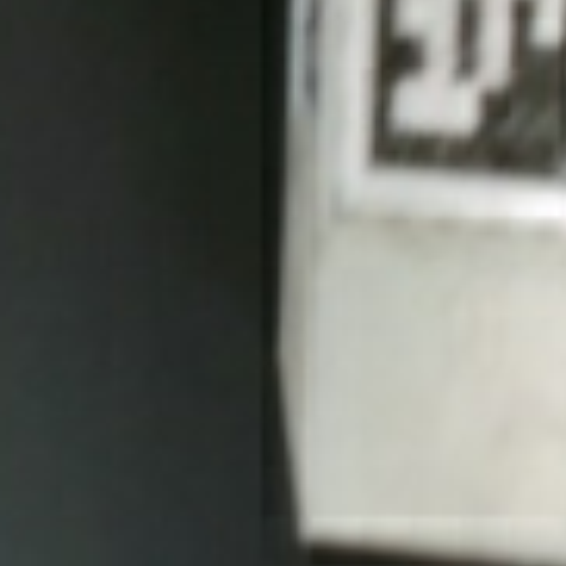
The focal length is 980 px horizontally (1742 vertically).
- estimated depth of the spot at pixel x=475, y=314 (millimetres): 92
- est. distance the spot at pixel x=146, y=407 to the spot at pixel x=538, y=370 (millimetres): 51
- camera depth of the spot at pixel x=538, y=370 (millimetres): 93
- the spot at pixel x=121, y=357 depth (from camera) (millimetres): 122
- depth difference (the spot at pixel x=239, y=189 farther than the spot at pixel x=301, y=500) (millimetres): 25
